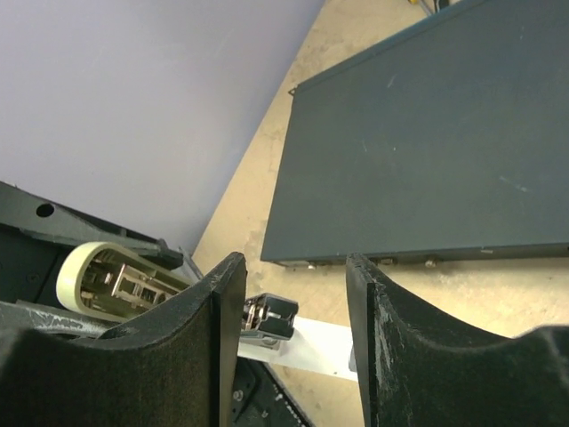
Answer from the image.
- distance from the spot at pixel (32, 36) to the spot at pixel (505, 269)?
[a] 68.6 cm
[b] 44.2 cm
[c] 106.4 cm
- a
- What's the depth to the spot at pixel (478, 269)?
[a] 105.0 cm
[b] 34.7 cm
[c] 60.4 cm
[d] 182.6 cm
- b
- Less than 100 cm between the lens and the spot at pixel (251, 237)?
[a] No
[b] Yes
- b
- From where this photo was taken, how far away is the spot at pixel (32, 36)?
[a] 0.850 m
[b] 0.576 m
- b
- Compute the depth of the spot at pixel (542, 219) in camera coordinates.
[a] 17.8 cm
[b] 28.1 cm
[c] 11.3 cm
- b
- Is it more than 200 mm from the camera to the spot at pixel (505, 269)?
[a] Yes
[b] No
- a
